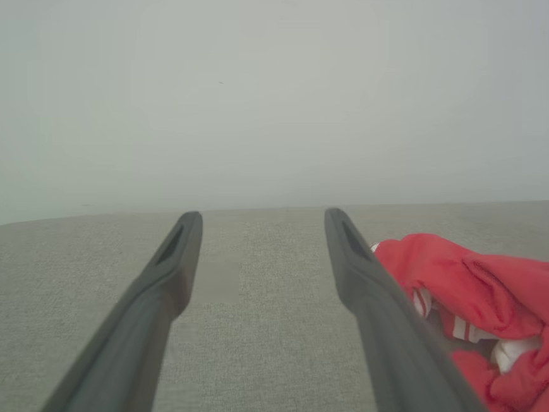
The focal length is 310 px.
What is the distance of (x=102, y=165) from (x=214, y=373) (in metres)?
0.47

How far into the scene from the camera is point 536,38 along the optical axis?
0.54m

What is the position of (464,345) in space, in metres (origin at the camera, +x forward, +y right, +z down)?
(0.246, 0.152, 0.112)

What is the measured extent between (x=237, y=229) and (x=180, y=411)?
0.22 m

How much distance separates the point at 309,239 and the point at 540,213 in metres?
0.38

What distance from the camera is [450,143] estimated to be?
0.62 metres

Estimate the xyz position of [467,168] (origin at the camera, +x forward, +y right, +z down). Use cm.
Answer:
(64.9, 41.0, -8.0)

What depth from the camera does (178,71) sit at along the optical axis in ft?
1.65

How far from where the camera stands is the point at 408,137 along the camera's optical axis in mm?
601

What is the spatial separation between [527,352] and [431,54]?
0.51m

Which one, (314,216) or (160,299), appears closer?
(160,299)

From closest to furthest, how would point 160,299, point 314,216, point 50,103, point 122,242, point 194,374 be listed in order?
1. point 160,299
2. point 194,374
3. point 122,242
4. point 314,216
5. point 50,103

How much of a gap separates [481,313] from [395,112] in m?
0.45

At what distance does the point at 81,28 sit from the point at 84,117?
0.457ft

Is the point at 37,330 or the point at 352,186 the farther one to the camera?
the point at 352,186

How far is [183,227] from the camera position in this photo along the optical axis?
0.311ft

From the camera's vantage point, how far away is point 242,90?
529mm

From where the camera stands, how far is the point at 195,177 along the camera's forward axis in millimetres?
594

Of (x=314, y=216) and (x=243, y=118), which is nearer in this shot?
(x=314, y=216)

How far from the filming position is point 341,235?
9.0cm

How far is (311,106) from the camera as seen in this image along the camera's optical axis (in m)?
0.55

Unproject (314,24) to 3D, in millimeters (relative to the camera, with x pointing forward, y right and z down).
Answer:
(491, 64, -295)

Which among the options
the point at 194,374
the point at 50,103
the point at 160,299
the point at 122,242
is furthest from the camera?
the point at 50,103
